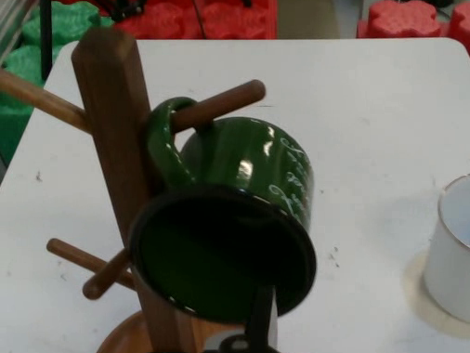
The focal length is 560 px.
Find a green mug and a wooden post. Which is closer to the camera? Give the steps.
Green mug: pixel (222, 236), depth: about 32.2 cm
Wooden post: pixel (106, 59), depth: about 23.4 cm
Comparison: 23.4 < 32.2
Answer: wooden post
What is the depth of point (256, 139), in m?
0.283
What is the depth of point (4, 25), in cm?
95.1
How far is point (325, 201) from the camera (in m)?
0.626
